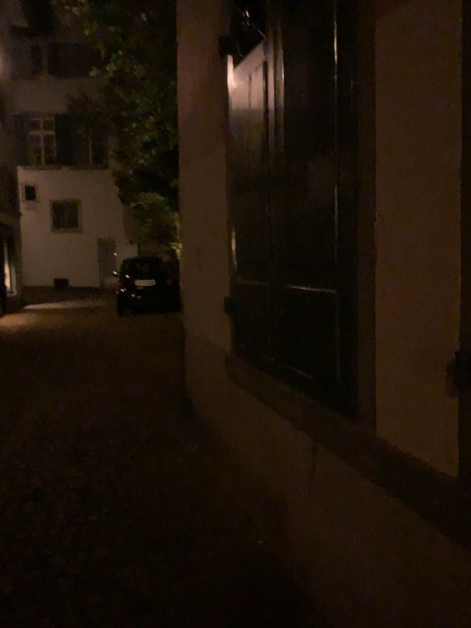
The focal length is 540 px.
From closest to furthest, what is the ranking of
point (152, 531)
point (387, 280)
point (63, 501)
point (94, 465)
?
point (387, 280)
point (152, 531)
point (63, 501)
point (94, 465)

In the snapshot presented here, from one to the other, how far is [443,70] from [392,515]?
4.32ft

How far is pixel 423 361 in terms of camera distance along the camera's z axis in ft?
5.14

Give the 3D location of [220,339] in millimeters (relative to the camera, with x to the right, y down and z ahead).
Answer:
(-98, 167, 3625)

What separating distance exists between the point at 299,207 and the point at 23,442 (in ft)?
10.6

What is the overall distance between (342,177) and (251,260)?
39.8 inches

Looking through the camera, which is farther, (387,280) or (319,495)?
(319,495)

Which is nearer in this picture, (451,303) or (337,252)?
(451,303)

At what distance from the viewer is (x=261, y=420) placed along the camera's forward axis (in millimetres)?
2876

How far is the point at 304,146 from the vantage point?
2185 millimetres

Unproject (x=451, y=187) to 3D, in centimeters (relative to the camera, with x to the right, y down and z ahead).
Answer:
(56, -33, 140)

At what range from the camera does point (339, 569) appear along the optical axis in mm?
2089

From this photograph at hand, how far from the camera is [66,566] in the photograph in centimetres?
265

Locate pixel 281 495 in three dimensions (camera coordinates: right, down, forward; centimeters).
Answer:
(22, 88, 264)

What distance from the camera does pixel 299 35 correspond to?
2.16 m

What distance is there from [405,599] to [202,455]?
7.80 ft

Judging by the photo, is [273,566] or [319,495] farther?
[273,566]

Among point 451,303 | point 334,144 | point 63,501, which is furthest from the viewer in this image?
point 63,501

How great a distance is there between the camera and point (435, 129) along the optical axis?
1442mm

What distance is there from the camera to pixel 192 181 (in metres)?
3.68

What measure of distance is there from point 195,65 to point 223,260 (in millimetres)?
1271

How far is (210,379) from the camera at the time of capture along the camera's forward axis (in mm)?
3807

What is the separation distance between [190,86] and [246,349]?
1.81m
